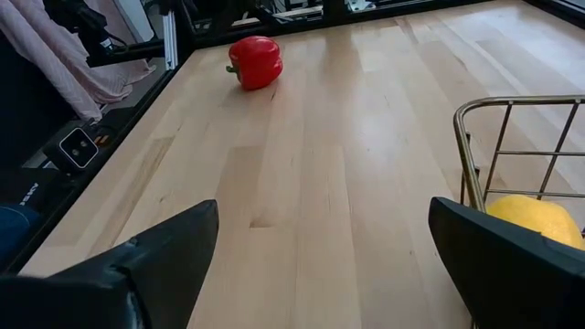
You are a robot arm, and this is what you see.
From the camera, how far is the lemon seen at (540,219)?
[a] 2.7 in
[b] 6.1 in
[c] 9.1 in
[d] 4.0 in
b
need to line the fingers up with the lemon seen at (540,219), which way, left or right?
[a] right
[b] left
a
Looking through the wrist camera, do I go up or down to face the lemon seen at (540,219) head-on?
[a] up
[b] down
b
